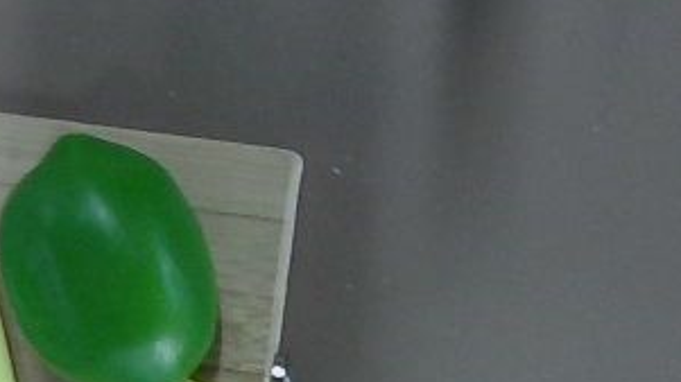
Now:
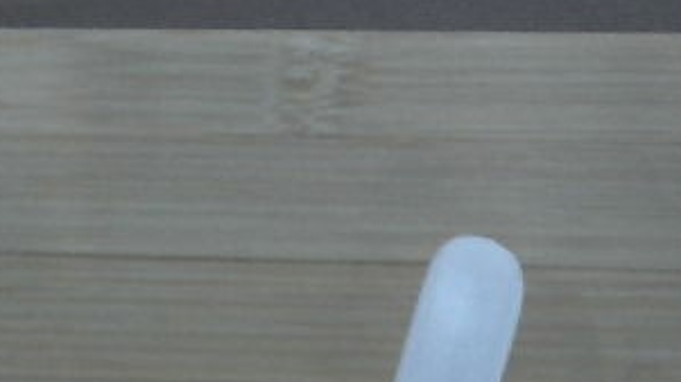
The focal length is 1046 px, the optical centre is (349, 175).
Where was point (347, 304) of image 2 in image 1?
out of view
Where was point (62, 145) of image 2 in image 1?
out of view
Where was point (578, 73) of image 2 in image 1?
out of view
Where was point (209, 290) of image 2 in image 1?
out of view
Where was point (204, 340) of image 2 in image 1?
out of view
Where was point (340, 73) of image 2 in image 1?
out of view
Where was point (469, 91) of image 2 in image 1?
out of view
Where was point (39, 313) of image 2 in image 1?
out of view
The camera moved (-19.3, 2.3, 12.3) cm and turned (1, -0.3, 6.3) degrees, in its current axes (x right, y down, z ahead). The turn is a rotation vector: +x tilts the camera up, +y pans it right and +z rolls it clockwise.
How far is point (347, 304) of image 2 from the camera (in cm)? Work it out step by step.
In image 1: out of view, so can't triangulate
Depth by eye: about 18.7 cm
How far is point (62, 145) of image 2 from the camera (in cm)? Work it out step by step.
In image 1: out of view, so can't triangulate
Depth by eye: about 19.1 cm
